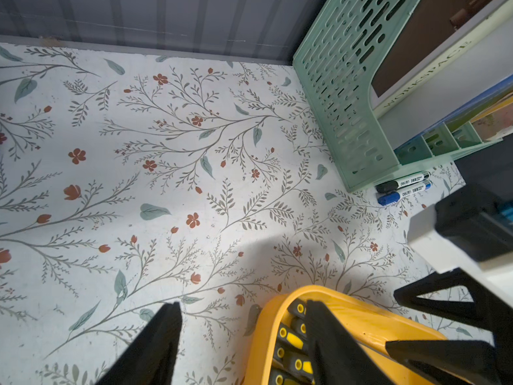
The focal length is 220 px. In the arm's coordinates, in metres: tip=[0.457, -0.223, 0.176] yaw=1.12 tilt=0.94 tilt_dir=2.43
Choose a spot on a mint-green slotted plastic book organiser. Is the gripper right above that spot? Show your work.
Mint-green slotted plastic book organiser: pixel (359, 24)
Spot straight below the gripper: (191, 303)
Gap right in the image ≈ 0.176 m
Gap up in the image ≈ 0.312 m
Image right, in the arm's axes = (cos(yaw), sin(yaw)) = (cos(1.12), sin(1.12)) = (0.436, 0.900)
Image up, in the arm's axes = (-sin(yaw), cos(yaw)) = (-0.900, 0.436)
Move = gap right * image right + gap up * image up = 0.176 * (0.436, 0.900) + 0.312 * (-0.900, 0.436) = (-0.204, 0.294) m
Goal = tip + move = (0.457, -0.223) + (-0.204, 0.294) = (0.253, 0.071) m
Distance to move = sqrt((-0.204)^2 + 0.294^2) = 0.358 m
Lined up (within 0.02 m)? 0.358 >= 0.02, so no
